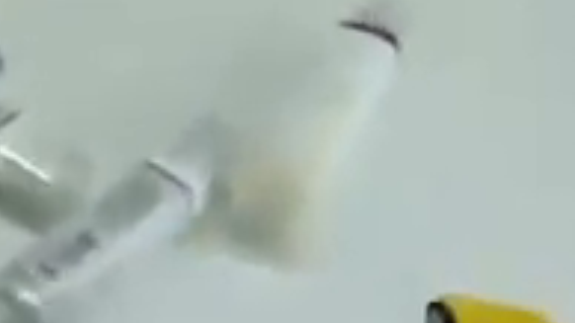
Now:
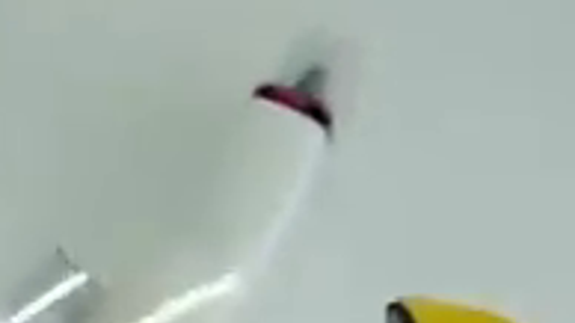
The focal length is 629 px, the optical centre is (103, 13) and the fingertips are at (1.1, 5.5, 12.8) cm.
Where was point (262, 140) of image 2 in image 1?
[338, 69]
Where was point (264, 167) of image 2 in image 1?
[341, 88]
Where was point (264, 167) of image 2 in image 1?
[341, 88]
